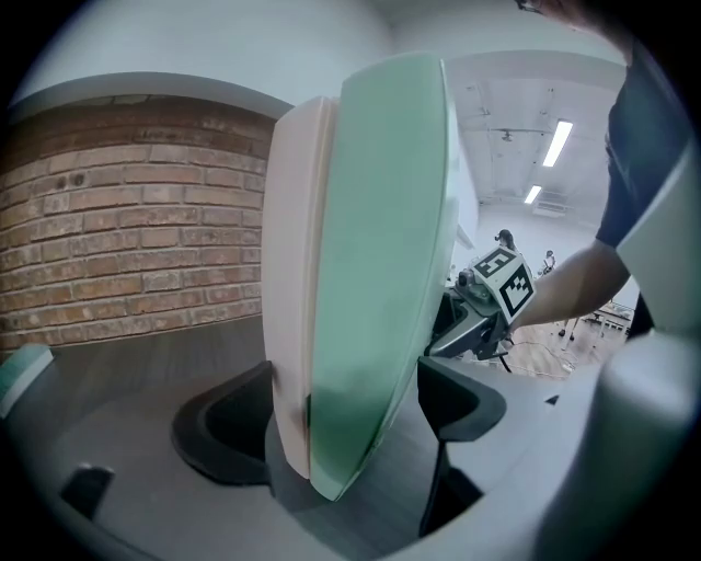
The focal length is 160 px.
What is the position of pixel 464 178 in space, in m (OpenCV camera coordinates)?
(1.949, -1.697, 2.110)

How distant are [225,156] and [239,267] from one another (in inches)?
13.89

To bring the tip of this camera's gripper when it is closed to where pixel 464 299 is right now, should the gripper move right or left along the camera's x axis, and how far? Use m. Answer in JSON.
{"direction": "right", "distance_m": 0.172}

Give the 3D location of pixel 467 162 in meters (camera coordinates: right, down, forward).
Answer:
(2.179, -2.140, 2.204)

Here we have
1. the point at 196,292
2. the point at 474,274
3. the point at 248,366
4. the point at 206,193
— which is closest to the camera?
the point at 474,274

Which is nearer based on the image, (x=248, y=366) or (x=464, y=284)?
(x=464, y=284)

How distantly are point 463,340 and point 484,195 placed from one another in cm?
616.7

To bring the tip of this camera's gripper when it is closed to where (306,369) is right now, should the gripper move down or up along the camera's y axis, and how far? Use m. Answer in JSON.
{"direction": "up", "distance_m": 0.018}

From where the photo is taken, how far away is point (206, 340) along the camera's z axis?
35.4cm

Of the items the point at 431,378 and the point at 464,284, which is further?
the point at 464,284

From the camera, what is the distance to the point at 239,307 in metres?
0.49

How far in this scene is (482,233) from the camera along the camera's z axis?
3.85 metres

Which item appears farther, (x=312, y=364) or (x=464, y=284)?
(x=464, y=284)

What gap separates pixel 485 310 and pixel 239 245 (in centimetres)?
60.8

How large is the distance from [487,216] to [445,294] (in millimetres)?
5824

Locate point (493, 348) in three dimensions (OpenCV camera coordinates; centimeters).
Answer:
(22.9, 10.6, 19.6)

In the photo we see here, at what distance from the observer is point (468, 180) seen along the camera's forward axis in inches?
91.95

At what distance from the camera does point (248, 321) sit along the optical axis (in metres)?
0.49

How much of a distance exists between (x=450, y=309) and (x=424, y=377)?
22.1 centimetres

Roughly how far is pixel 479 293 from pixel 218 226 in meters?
0.62

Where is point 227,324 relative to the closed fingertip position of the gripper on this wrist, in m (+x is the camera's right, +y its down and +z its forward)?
(-0.381, 0.084, 0.336)

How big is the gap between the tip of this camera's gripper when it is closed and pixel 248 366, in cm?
32.7

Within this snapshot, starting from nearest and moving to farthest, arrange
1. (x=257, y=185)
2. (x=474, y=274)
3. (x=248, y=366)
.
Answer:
(x=474, y=274) < (x=248, y=366) < (x=257, y=185)

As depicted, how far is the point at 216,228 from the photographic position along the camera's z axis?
0.40 m

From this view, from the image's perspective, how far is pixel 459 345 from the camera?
16.8 cm

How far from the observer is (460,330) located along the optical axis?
0.17 meters

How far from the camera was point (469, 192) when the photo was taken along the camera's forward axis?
2.50 m
